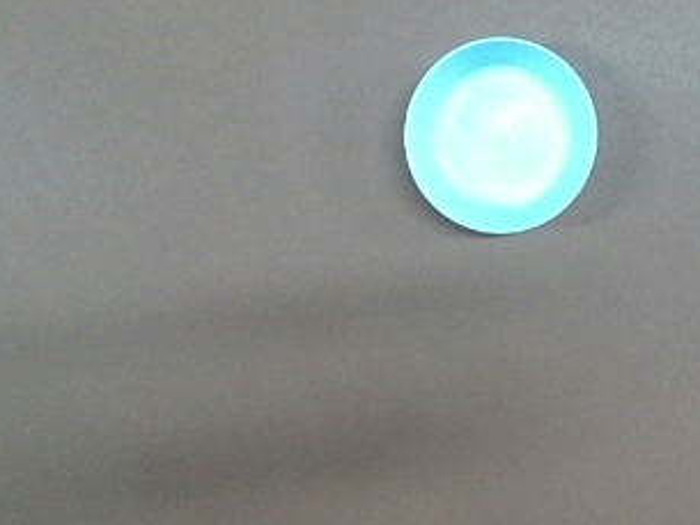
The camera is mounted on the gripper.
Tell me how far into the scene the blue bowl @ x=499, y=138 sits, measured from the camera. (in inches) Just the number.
23.2
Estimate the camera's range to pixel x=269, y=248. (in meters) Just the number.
0.631
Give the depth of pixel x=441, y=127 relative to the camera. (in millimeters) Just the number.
592
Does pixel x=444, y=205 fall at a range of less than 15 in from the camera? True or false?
false
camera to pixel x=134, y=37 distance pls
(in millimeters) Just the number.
629
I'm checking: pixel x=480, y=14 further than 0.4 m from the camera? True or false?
true
